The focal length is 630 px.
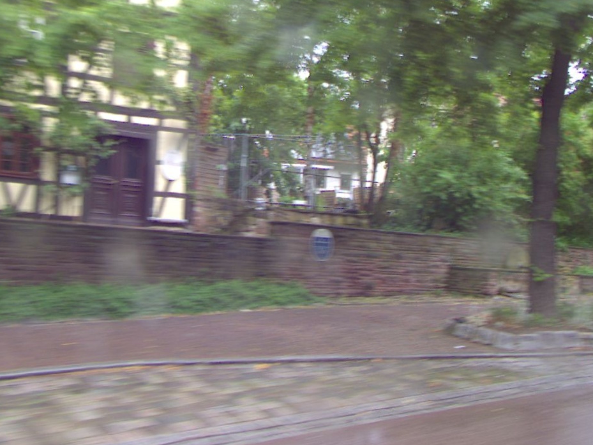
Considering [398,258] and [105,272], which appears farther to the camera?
[398,258]

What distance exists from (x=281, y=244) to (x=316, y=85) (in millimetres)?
4301

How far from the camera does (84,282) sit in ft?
32.4

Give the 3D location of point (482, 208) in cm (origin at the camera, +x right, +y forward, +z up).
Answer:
(465, 1713, 34)

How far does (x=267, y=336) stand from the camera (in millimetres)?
8377

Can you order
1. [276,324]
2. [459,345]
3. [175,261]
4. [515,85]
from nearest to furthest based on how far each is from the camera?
[459,345]
[276,324]
[175,261]
[515,85]

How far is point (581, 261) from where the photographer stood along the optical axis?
19068 mm

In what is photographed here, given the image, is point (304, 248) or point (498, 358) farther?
point (304, 248)

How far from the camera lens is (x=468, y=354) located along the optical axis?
8.36 meters

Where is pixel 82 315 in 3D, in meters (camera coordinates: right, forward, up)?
(-3.14, 8.85, -1.32)

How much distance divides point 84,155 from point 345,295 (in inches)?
264

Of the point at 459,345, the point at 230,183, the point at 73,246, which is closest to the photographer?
the point at 459,345

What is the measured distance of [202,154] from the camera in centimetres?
2493

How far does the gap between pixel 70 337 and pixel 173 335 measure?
1.30 m

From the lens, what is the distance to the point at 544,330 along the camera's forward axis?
9.32 m

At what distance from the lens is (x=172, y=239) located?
434 inches

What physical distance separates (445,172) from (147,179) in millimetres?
7308

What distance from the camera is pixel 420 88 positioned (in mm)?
12576

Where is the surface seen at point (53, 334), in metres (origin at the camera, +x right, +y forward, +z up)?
(-2.99, 7.37, -1.34)

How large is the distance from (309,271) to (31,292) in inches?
231

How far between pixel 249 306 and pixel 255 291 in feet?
3.36

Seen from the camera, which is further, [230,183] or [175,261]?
[230,183]

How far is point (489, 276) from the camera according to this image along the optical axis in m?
15.2
